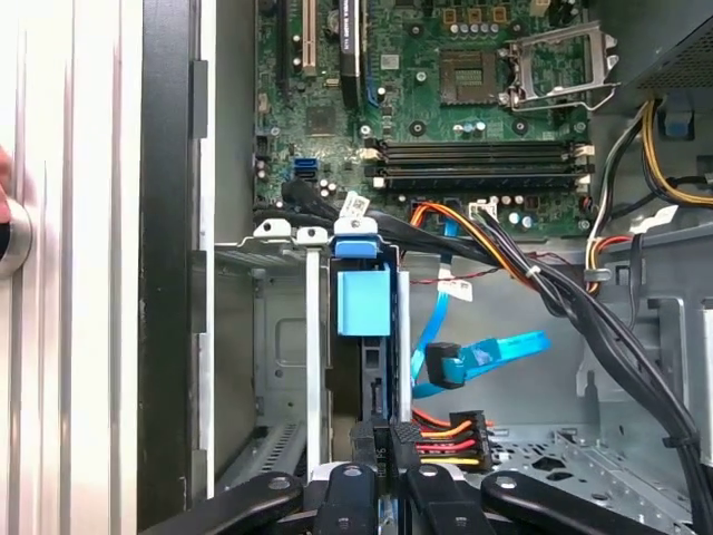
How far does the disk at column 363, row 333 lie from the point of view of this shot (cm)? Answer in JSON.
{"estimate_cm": 17.8}

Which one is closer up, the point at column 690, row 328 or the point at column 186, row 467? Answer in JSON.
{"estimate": "point at column 186, row 467"}

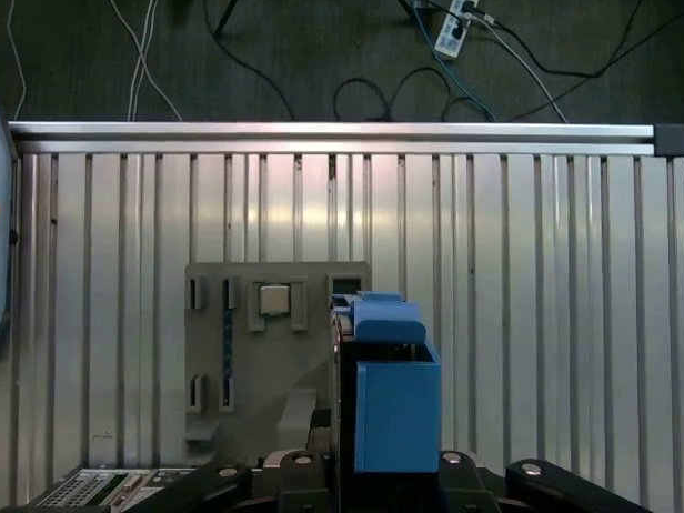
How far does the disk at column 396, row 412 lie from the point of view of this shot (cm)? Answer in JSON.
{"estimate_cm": 10.3}

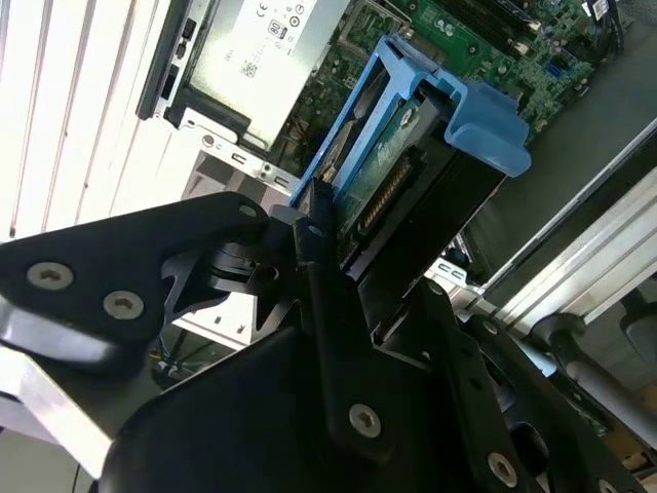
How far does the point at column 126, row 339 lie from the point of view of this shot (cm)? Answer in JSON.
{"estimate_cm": 6.5}

